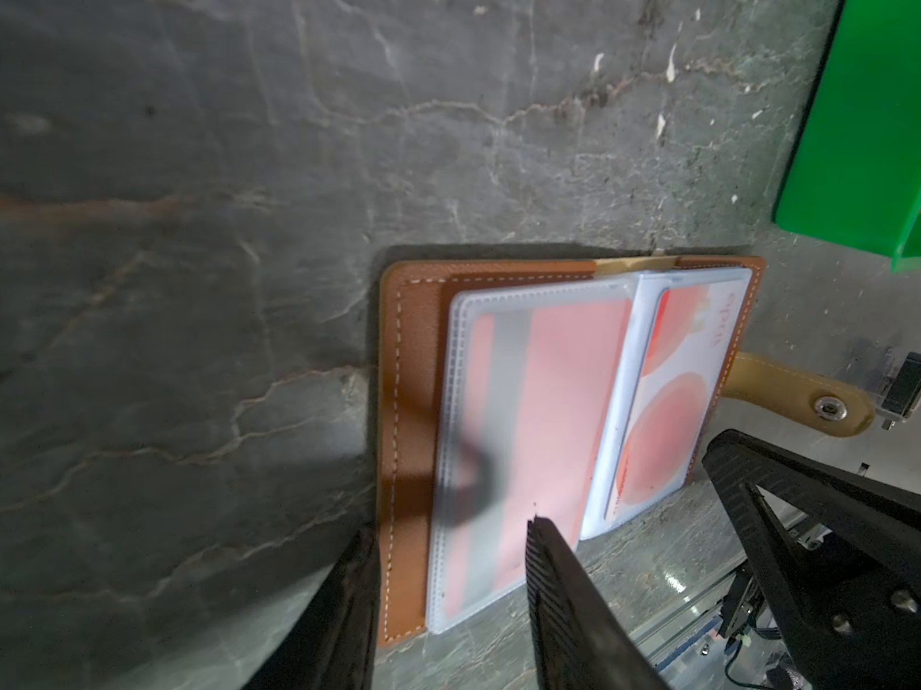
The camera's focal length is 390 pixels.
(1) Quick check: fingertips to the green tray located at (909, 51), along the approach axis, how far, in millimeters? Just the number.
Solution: 79
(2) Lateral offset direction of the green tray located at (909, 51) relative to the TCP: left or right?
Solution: right
